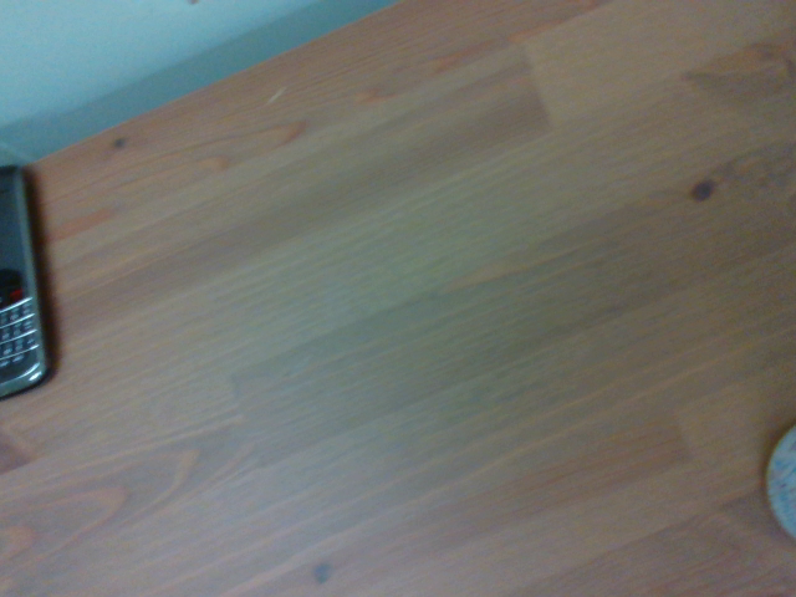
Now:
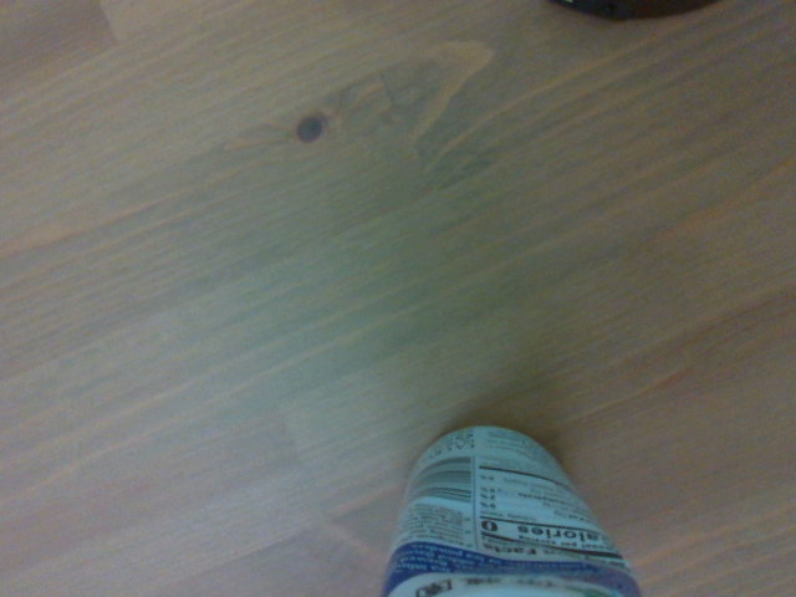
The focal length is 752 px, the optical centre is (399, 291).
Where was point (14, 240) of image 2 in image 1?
[463, 274]
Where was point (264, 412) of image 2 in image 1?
[661, 415]
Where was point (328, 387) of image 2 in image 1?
[715, 396]
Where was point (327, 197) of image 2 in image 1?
[714, 244]
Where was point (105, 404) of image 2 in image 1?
[531, 405]
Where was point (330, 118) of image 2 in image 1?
[718, 183]
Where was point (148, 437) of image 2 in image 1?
[566, 432]
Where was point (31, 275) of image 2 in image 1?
[476, 301]
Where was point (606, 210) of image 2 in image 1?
out of view
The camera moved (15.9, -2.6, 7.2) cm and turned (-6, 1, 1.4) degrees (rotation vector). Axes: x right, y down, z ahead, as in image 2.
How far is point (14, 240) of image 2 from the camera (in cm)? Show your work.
In image 1: (463, 274)
Lens distortion: small
Without the rotation = (463, 274) rotated by (6, -1, -1.4) degrees = (449, 193)
Shift in x = 449 − 14 = 435 px
Pixels from centre = 449 − 399 = 50 px
Depth = (focal length × move right − pixels from centre × move ahead) ÷ shift = (752 × 15.9 − 50 × 7.2) ÷ 435 = (11956.8 − 360) ÷ 435 = 11596.8 ÷ 435 = 26.7 cm
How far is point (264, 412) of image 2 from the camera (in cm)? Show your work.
In image 1: (661, 415)
Lens distortion: small
Without the rotation = (661, 415) rotated by (6, -1, -1.4) degrees = (645, 329)
Shift in x = 645 − 264 = 381 px
Pixels from centre = 645 − 399 = 246 px
Depth = (focal length × move right − pixels from centre × move ahead) ÷ shift = (752 × 15.9 − 246 × 7.2) ÷ 381 = (11956.8 − 1771.2) ÷ 381 = 10185.6 ÷ 381 = 26.7 cm
